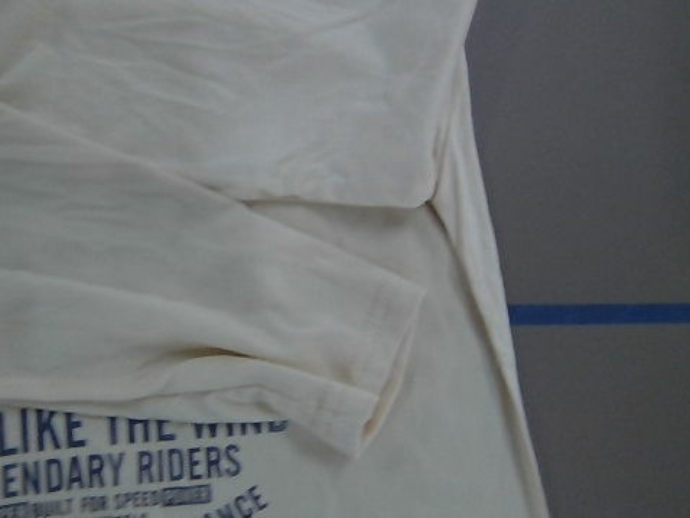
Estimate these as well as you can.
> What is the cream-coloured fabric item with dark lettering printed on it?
A long-sleeved shirt
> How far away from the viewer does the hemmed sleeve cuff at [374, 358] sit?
around 294 millimetres
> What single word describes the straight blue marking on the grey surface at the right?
Stripe
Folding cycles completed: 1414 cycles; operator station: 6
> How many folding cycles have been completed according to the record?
The record states that 1414 folding cycles have been completed.
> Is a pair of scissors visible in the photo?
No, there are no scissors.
